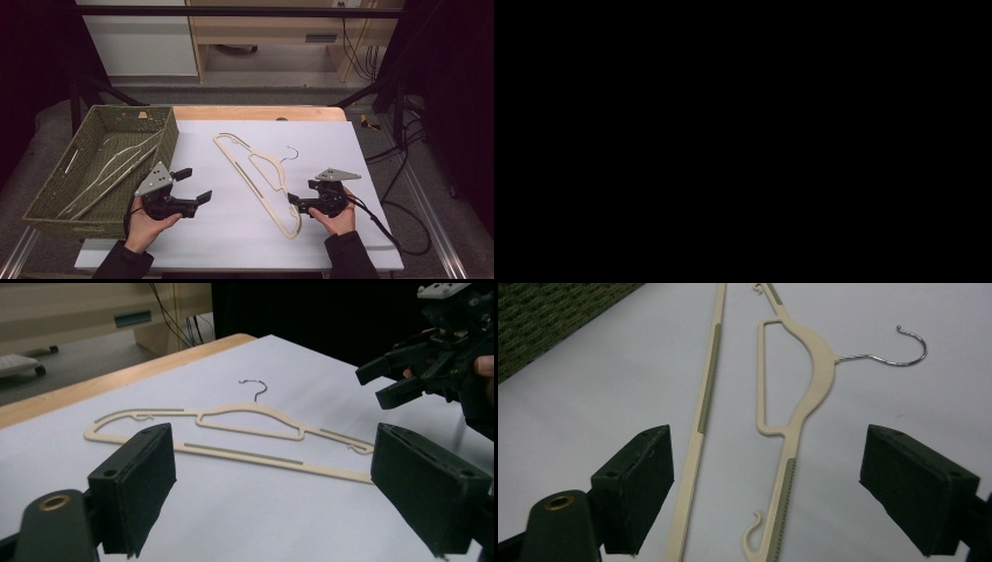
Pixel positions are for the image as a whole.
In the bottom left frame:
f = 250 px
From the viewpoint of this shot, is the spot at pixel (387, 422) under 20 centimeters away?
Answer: No
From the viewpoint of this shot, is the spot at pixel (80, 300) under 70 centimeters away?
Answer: No
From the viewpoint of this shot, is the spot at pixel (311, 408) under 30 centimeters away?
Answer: No
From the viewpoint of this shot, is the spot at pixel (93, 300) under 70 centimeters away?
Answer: No
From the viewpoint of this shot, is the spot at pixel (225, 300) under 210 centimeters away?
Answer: Yes
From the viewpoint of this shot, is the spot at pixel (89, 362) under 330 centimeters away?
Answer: Yes
